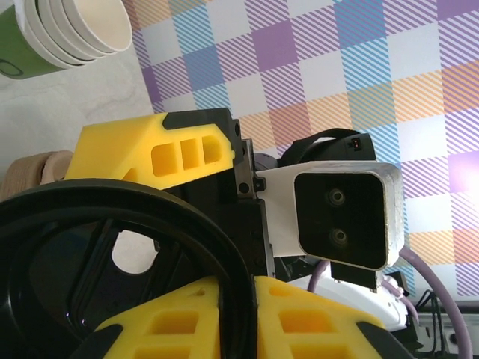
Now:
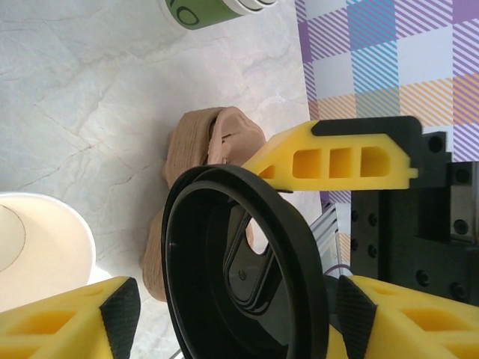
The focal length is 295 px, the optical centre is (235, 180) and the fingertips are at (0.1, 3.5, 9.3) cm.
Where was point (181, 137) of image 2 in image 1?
[11, 185]
